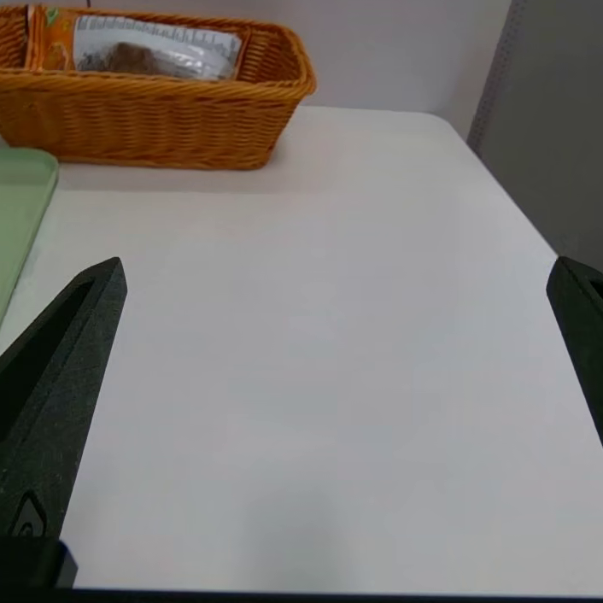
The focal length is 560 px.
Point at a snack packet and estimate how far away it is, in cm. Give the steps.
Location: (79, 42)
Edges: (29, 37), (240, 49)
Apparent span = sqrt((240 - 29)^2 + (49 - 37)^2) = 211 px
Physical span: about 20.0 cm
Distance from the camera = focal length * physical span / apparent span = 560 * 20.0 / 211 = 53.1 cm
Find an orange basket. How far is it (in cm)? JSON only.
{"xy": [121, 119], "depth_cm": 44.2}
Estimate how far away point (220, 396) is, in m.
0.30
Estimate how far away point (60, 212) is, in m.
0.42
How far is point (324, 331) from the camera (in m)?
0.35
